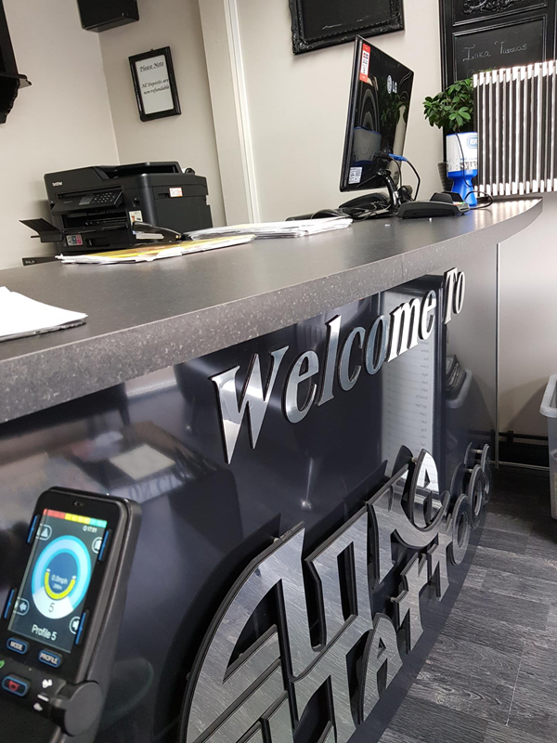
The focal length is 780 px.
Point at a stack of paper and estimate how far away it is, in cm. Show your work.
Pixel: (156, 252)
Opposite edges: (61, 261), (252, 239)
Size in the image = sqrt((252 - 61)^2 + (261 - 239)^2) = 192 px
Physical size: about 33.1 cm
Depth = focal length * physical size / size in the image = 780 * 33.1 / 192 = 134.5 cm
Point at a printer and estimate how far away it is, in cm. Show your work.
Pixel: (121, 205)
Opposite edges: (22, 220), (206, 194)
Size in the image = sqrt((206 - 22)^2 + (220 - 194)^2) = 186 px
Physical size: about 55.4 cm
Depth = focal length * physical size / size in the image = 780 * 55.4 / 186 = 232.3 cm
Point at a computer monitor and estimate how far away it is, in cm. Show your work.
Pixel: (376, 120)
Opposite edges: (369, 189), (380, 51)
Size in the image = sqrt((380 - 369)^2 + (189 - 51)^2) = 138 px
Physical size: about 32.0 cm
Depth = focal length * physical size / size in the image = 780 * 32.0 / 138 = 180.9 cm
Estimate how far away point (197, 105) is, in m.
2.667
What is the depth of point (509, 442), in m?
2.415
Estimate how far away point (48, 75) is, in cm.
268.8
